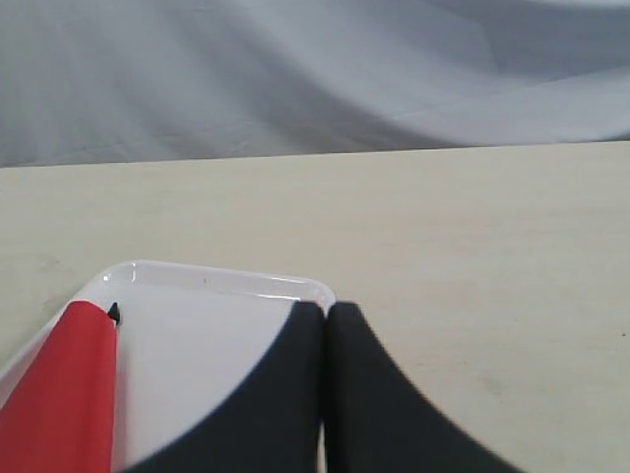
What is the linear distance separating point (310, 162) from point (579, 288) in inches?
13.02

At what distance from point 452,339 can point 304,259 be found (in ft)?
0.488

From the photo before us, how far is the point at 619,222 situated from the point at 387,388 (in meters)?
0.541

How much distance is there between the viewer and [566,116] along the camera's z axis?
3.498ft

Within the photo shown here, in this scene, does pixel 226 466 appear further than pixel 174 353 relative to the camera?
No

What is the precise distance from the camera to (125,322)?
460 millimetres

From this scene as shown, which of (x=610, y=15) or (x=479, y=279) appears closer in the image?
(x=479, y=279)

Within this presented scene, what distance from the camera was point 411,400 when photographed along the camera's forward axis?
0.275ft

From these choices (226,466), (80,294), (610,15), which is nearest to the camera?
(226,466)

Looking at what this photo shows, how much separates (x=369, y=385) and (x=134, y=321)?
40.1 centimetres

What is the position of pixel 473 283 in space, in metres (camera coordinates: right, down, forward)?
(0.126, 0.037, 0.488)

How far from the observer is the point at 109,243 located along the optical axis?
0.563 metres

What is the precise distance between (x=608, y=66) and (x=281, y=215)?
0.728m

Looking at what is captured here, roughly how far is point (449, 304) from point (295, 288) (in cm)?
11.7

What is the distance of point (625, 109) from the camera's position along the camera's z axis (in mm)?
1059

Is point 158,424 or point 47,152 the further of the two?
point 47,152

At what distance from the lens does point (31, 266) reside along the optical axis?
0.536 metres

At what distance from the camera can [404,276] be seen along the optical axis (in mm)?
500

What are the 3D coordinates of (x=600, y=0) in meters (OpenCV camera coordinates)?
(0.457, -0.378, 0.962)

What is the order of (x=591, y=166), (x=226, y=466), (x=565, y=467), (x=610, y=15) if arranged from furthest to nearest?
(x=610, y=15) > (x=591, y=166) > (x=565, y=467) > (x=226, y=466)

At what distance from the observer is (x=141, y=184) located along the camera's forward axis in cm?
66.8

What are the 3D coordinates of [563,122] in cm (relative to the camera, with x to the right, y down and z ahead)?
(43.8, -20.1, 107.1)

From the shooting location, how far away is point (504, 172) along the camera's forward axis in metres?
0.657
